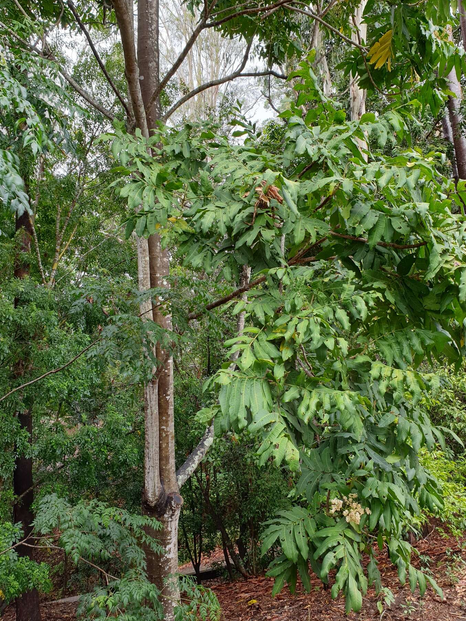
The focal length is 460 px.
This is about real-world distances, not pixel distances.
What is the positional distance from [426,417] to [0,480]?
5524 millimetres

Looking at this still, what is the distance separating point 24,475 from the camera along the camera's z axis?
244 inches

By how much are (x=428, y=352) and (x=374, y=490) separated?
1.97 feet

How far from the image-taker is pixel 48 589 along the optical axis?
5.06 metres

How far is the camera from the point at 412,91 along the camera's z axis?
270 centimetres

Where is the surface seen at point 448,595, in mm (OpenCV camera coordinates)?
(1710, 2259, 3711)

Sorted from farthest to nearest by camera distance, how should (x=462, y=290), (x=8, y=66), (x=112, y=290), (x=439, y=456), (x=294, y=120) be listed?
(x=439, y=456), (x=112, y=290), (x=8, y=66), (x=294, y=120), (x=462, y=290)

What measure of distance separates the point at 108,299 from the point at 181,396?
3086mm

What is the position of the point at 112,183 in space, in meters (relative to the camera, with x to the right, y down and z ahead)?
(-0.59, -0.63, 2.29)

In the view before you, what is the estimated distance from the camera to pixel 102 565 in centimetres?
710

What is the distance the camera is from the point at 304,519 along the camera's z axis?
6.30 ft

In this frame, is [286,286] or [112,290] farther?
[112,290]

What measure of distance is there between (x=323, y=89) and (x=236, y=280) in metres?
6.95

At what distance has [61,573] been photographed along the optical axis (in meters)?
8.80

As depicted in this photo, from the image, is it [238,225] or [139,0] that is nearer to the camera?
[238,225]

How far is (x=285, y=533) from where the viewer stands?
182 centimetres

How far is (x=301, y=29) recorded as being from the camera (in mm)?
7958

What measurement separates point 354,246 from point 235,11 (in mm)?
3426

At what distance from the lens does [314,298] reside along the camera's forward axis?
6.14ft

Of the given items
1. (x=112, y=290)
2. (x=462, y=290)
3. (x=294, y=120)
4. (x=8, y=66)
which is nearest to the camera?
(x=462, y=290)

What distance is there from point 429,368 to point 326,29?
3844 mm

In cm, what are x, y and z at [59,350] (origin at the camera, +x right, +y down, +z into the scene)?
(-182, 41, 494)

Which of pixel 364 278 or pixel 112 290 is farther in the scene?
pixel 112 290
